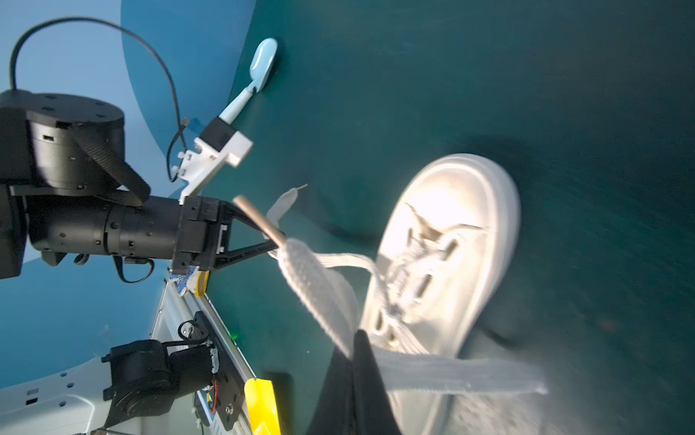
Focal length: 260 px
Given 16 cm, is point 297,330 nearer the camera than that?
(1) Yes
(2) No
(2) No
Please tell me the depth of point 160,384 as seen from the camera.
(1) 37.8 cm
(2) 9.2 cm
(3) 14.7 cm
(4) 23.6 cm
(1) 37.8 cm
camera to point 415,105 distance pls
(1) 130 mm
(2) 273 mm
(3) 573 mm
(2) 273 mm
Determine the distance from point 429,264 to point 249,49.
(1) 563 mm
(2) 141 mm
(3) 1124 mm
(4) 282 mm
(1) 563 mm
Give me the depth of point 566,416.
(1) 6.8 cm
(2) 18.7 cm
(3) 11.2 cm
(2) 18.7 cm
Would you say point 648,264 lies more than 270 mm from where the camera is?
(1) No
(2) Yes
(1) No
